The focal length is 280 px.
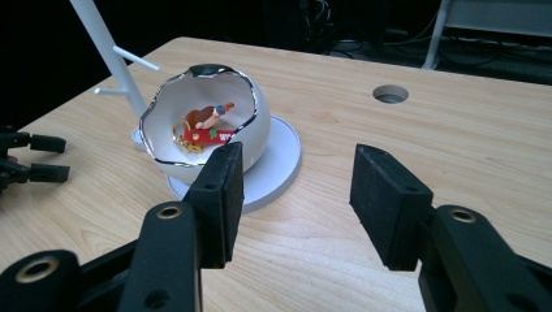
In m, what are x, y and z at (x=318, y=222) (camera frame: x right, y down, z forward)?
(0.043, 0.067, 0.283)

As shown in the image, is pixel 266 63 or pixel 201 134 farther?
pixel 266 63

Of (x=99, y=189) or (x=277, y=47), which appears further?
(x=277, y=47)

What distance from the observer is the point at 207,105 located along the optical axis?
1.139 ft

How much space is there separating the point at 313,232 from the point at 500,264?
0.23m

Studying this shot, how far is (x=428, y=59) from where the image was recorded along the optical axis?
1.51 m

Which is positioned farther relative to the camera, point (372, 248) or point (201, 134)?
point (201, 134)

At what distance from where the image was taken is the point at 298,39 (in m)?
1.57

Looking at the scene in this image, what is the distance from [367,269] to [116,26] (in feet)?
3.77

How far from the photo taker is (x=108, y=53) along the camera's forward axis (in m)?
0.32

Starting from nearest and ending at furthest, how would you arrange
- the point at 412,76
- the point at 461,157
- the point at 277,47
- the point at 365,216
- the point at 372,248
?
1. the point at 365,216
2. the point at 372,248
3. the point at 461,157
4. the point at 412,76
5. the point at 277,47

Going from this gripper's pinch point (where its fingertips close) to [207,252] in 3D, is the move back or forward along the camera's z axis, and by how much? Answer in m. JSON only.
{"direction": "back", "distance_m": 0.034}

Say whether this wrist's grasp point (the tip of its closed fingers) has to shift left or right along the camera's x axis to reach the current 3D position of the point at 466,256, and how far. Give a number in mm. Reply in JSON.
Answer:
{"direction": "right", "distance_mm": 28}

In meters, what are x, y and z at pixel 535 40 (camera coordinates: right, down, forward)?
(1.470, -0.650, 1.592)

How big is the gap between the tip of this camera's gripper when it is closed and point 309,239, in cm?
17.6

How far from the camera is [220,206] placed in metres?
0.07

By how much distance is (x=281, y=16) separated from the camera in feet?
4.57

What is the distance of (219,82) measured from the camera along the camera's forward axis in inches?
12.61

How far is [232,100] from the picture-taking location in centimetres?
32.4

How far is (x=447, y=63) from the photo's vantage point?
163.6 centimetres

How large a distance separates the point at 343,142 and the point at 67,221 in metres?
0.34

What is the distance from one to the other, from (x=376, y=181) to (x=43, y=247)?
374 mm

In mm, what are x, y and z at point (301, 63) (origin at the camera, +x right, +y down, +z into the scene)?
(47, -170, 519)

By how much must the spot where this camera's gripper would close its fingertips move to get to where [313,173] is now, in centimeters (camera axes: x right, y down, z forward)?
(3.5, 1.4, 21.7)

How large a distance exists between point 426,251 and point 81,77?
1.11 m

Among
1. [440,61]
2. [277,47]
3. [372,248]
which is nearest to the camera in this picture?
[372,248]

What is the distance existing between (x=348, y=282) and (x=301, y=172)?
13.3 cm
